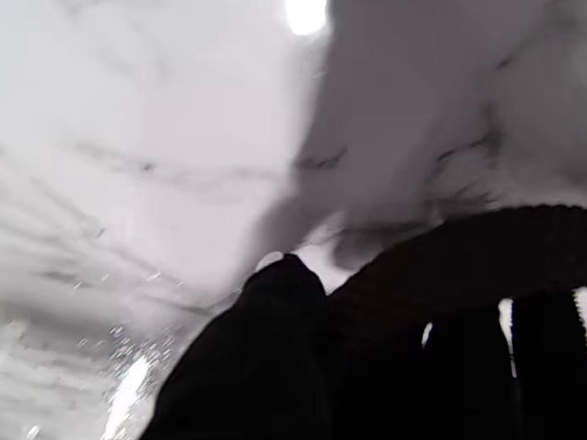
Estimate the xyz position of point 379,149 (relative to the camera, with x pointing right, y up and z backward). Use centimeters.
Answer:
(2.3, 1.8, -12.2)

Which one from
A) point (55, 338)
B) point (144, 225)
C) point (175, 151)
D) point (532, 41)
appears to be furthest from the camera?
point (55, 338)

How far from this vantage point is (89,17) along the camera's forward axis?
0.115 meters

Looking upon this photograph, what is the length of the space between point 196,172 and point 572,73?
0.104 metres

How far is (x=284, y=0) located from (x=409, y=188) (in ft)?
0.193

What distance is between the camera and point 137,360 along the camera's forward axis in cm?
30.9

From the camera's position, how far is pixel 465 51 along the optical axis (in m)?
0.096

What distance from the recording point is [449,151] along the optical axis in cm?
11.7

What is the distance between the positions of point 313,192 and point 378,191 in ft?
0.066

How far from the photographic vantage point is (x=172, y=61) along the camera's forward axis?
0.118 m

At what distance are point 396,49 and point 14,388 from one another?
474mm

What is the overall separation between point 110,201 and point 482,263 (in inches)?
5.06

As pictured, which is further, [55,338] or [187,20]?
[55,338]

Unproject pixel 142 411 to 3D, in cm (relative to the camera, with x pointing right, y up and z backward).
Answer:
(-13.0, -16.8, -42.5)

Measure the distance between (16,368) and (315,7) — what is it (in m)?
0.392

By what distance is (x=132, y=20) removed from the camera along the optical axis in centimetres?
11.2

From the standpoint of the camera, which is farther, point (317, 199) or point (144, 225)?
point (144, 225)

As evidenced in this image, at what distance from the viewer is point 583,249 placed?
90 mm

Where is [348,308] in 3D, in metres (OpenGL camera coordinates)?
(0.012, -0.020, -0.103)

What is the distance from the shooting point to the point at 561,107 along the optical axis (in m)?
0.099

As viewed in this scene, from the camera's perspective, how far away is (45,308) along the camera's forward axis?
0.267 meters

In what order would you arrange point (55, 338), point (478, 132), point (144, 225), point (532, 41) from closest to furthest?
1. point (532, 41)
2. point (478, 132)
3. point (144, 225)
4. point (55, 338)

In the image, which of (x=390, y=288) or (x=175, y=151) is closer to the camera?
(x=390, y=288)
